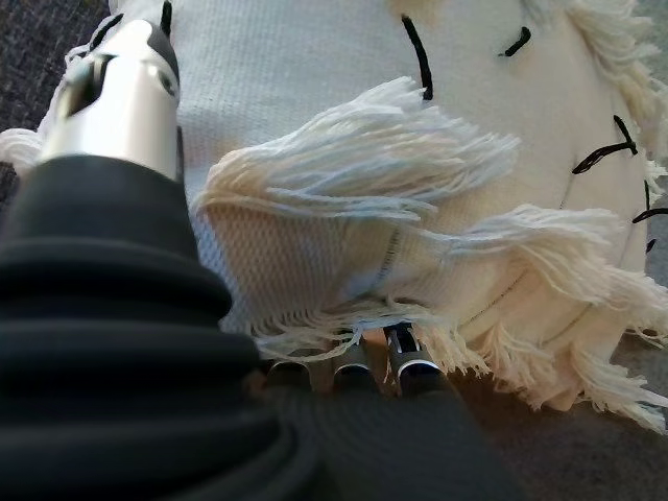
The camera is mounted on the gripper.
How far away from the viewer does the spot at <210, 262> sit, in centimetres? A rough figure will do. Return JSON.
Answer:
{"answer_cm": 9}
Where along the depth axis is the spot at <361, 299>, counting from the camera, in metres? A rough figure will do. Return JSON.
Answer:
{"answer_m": 0.12}
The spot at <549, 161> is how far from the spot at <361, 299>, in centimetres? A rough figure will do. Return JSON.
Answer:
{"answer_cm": 10}
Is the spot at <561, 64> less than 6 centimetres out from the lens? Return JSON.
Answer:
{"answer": false}
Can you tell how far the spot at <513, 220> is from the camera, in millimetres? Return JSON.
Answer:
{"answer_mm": 123}
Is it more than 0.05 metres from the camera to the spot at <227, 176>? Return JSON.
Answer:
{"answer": true}
